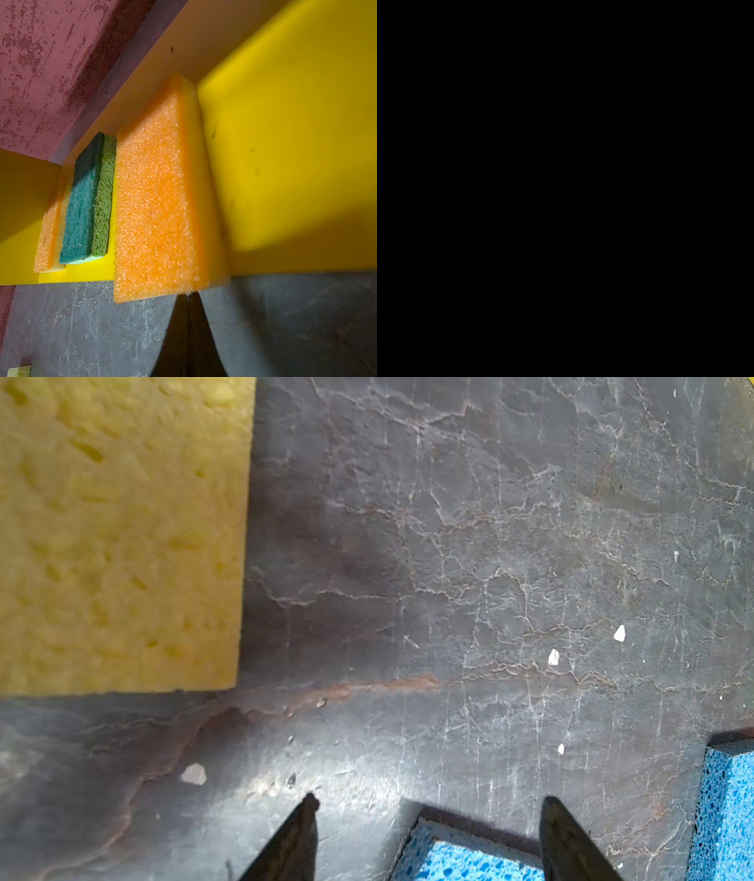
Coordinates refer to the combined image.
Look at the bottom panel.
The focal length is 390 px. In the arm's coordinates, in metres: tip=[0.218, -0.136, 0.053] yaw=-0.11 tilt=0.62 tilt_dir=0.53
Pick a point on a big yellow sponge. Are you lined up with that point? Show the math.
Big yellow sponge: at (58, 465)
Spot straight below the gripper: (356, 742)
Offset right in the picture ≈ -0.068 m
Offset up in the picture ≈ 0.078 m
Picture right, in the arm's axes = (cos(yaw), sin(yaw)) = (cos(-0.11), sin(-0.11)) = (0.994, -0.110)
Picture up, in the arm's axes = (-sin(yaw), cos(yaw)) = (0.110, 0.994)
Move = offset right × picture right + offset up × picture up = -0.068 × (0.994, -0.110) + 0.078 × (0.110, 0.994) = (-0.059, 0.085) m
Goal = tip + move = (0.218, -0.136) + (-0.059, 0.085) = (0.159, -0.051) m
Distance to move = √((-0.059)² + 0.085²) = 0.103 m
Lined up (within 0.02 m)? 0.103 ≥ 0.02, so no
